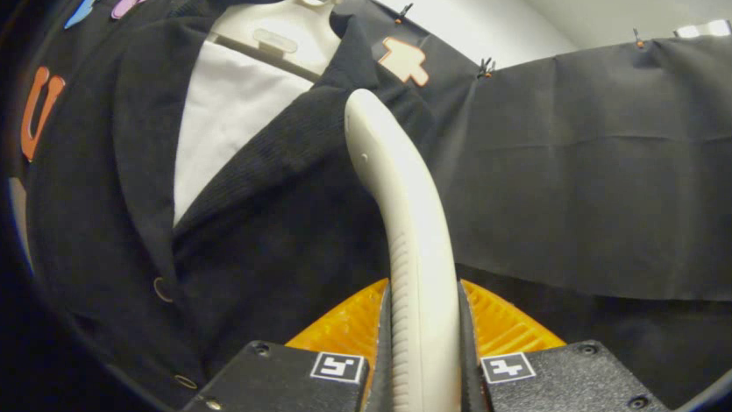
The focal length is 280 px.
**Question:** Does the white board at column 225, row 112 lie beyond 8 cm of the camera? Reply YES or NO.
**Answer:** YES

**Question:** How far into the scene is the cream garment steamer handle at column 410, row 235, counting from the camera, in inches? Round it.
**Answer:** 5 in

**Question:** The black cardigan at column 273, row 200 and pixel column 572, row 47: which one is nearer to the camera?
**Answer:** The black cardigan at column 273, row 200

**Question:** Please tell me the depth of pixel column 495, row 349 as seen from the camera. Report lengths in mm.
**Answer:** 76 mm

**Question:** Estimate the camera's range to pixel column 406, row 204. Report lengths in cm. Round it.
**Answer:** 13 cm

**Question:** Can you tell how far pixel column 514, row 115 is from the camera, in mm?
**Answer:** 655 mm

